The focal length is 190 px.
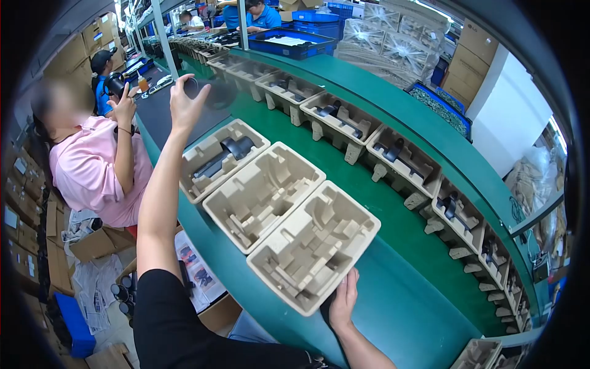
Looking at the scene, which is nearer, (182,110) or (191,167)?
(182,110)

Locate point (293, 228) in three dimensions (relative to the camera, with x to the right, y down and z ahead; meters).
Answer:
(0.004, 0.072, 0.326)

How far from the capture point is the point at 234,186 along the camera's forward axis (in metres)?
0.371

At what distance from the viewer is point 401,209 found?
1.584 ft

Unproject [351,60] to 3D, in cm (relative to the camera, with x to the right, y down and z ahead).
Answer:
(61.7, -130.9, 154.1)

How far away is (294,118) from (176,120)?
39.5 centimetres

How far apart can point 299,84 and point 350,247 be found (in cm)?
56.9

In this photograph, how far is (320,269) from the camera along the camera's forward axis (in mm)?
318

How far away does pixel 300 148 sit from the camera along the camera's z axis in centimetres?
59.6

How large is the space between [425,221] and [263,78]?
2.385ft

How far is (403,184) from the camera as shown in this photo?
464 millimetres

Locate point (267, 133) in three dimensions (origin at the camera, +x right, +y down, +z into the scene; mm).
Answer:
(-82, -191, 648)

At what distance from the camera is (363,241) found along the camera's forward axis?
315mm

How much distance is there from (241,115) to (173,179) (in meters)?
0.508

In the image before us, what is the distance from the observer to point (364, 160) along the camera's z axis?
55.2 centimetres

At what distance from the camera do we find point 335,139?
0.556 m

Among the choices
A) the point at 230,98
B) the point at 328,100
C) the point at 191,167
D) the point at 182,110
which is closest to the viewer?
the point at 182,110

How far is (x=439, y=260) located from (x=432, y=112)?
746 mm

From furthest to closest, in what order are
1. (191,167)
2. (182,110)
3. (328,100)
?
1. (328,100)
2. (191,167)
3. (182,110)

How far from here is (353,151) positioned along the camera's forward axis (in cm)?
49.5

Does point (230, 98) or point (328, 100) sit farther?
point (230, 98)

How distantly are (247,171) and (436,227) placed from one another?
49.3 centimetres

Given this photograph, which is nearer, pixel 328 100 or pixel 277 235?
pixel 277 235
